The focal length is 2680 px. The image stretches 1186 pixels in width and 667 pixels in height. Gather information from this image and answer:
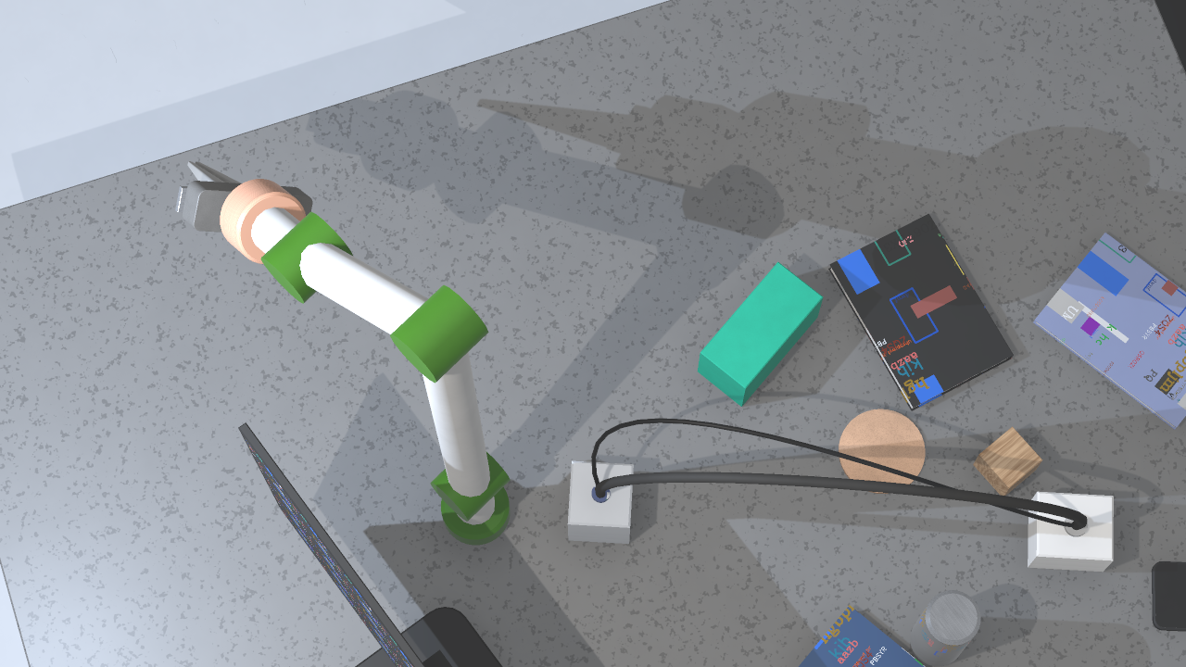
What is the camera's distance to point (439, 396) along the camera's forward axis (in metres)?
2.197

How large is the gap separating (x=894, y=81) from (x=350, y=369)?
25.60 inches

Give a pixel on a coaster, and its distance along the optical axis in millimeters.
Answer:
[882,446], 2718 millimeters

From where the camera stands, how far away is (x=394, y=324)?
2101 millimetres

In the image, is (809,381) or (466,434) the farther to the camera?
(809,381)

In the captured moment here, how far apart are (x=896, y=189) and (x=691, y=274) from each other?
0.235 m

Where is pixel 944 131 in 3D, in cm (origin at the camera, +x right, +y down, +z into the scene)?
(37.0, -21.3, 281.8)

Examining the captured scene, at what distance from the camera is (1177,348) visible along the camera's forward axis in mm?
2741

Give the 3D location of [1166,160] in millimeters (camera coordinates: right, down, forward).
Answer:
(601, -181, 2808)

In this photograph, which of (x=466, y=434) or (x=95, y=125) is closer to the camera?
(x=466, y=434)

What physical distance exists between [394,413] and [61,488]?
1.130 ft

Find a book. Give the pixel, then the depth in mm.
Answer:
(920, 311), 2746 mm

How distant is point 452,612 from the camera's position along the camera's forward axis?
266.4cm

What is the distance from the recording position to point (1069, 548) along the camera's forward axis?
8.633 feet

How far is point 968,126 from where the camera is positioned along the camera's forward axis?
9.249 feet

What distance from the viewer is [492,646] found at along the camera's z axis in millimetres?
2665

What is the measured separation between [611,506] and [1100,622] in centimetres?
50.5

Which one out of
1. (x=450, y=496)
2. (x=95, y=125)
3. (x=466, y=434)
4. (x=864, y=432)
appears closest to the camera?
(x=466, y=434)

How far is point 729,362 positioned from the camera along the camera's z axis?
105.12 inches
